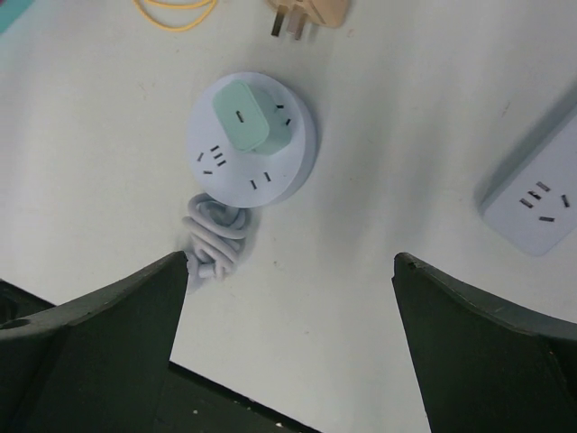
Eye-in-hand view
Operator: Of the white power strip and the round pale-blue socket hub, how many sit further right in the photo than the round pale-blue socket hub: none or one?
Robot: one
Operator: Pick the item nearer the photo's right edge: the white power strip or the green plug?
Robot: the white power strip
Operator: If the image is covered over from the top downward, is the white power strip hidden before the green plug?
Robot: no
